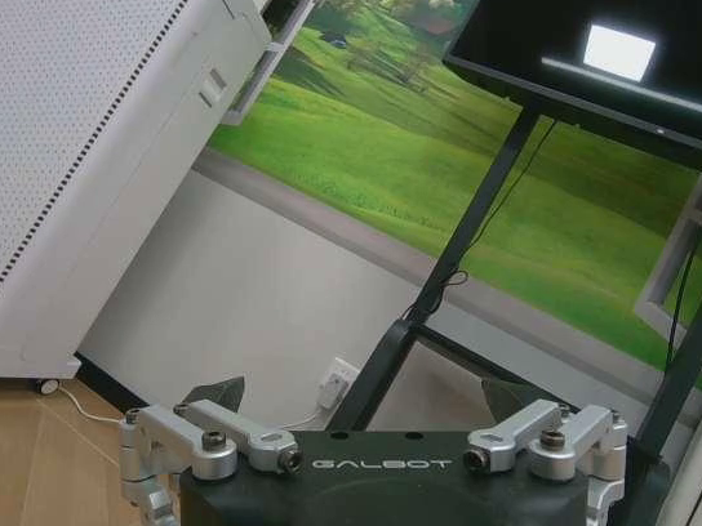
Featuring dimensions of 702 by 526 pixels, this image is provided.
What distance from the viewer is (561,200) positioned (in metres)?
1.26

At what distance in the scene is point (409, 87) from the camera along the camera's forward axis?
142.4 cm

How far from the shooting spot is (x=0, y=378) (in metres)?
1.14

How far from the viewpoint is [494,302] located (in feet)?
4.06

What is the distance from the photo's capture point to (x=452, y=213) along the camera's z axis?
1.31 m

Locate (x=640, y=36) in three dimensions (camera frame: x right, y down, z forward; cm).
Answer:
(60.7, -47.5, 107.2)

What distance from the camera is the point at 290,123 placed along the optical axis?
147.1cm

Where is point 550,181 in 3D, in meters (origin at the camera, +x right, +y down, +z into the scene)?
(0.501, -0.206, 1.282)

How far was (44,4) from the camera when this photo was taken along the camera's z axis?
3.604 feet

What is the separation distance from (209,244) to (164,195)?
9.84 inches

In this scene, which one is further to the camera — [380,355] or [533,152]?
[533,152]

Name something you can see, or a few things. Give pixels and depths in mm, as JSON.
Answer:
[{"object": "TV stand", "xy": [449, 270], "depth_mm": 1150}]

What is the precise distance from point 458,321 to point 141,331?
0.87 metres

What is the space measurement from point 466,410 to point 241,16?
1.06 m

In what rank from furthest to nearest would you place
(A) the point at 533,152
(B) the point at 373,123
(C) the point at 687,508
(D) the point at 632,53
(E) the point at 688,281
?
(B) the point at 373,123, (A) the point at 533,152, (E) the point at 688,281, (D) the point at 632,53, (C) the point at 687,508

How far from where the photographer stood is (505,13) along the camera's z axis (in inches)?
45.37

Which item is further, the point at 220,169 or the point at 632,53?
the point at 220,169

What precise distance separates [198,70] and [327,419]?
872 mm
